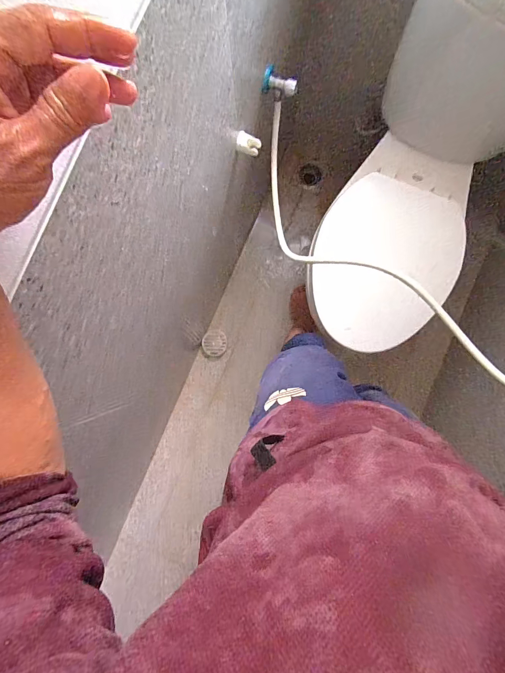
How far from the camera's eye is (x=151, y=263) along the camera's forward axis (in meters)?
0.519

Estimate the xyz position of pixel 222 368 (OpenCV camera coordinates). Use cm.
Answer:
(-9.9, 10.6, 113.6)

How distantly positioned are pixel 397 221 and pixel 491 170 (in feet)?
0.919

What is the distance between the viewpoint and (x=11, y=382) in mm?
230

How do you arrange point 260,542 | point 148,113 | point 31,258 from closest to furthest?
1. point 260,542
2. point 31,258
3. point 148,113

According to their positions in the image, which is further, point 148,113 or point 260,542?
point 148,113

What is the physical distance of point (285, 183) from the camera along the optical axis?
111.1 centimetres

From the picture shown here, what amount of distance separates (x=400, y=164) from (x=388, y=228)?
167 mm

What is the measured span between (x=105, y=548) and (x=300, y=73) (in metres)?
1.497

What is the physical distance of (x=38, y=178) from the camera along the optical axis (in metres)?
0.175

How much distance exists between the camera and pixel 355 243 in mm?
793

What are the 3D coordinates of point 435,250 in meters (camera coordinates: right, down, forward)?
(0.408, -0.193, 0.759)

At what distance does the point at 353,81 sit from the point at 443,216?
47.8 centimetres

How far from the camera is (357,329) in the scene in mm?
768

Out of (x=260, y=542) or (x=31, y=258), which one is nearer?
(x=260, y=542)

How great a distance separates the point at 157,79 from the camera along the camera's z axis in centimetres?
35.0

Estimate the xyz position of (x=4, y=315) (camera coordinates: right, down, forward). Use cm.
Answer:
(-16.1, -1.4, 22.1)

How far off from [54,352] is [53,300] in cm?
6.6

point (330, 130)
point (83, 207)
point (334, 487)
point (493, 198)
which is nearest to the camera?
point (334, 487)

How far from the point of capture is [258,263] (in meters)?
1.145

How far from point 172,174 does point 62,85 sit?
31.8cm

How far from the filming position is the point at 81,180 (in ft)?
1.002

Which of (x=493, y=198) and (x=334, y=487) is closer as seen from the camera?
(x=334, y=487)
